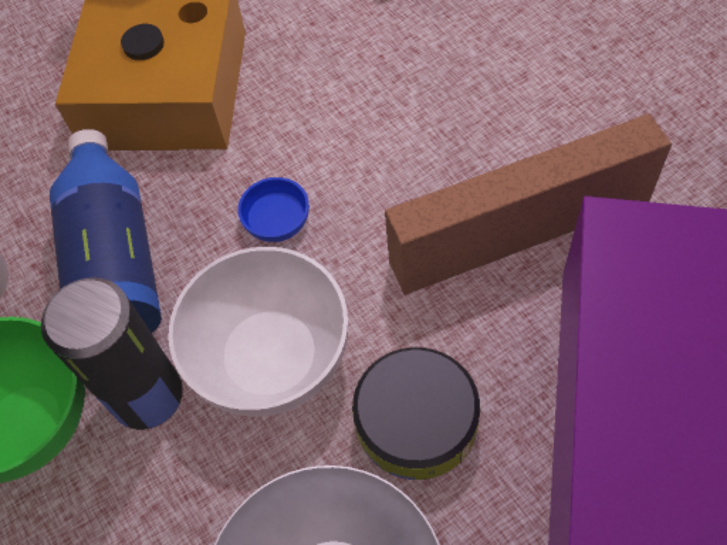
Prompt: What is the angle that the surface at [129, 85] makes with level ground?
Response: 0 degrees

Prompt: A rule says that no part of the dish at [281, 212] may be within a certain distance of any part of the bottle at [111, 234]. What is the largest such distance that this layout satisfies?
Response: 7.1 centimeters

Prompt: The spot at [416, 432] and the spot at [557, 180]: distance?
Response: 19.9 centimeters

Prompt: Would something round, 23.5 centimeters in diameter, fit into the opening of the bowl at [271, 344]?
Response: no

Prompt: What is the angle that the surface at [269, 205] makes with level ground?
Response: 0 degrees

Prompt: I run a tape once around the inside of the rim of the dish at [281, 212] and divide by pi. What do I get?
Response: 5.1 centimeters

